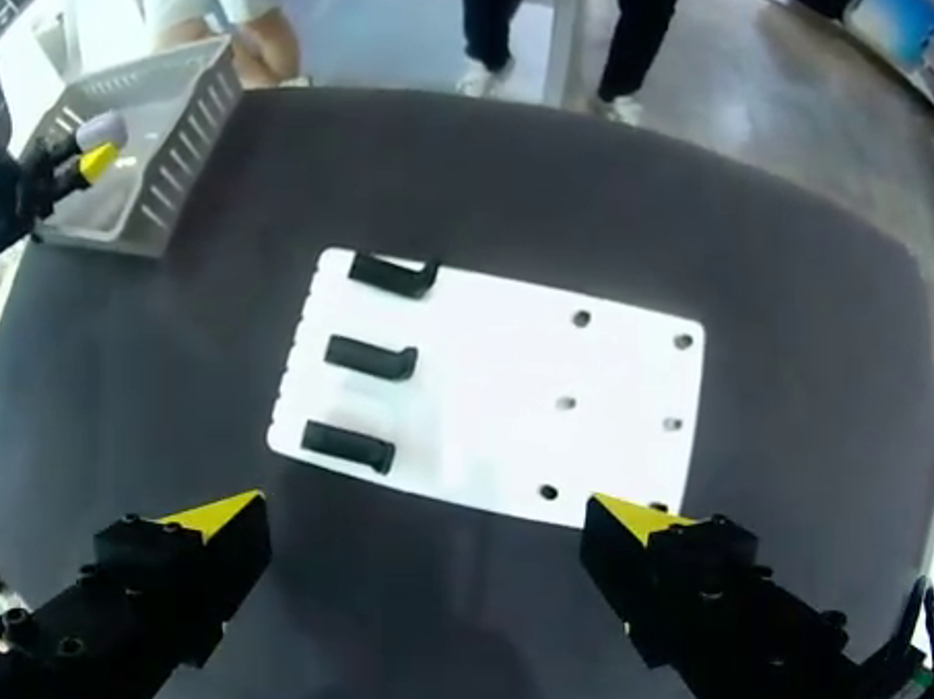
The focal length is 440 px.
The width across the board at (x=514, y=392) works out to 158 millimetres.
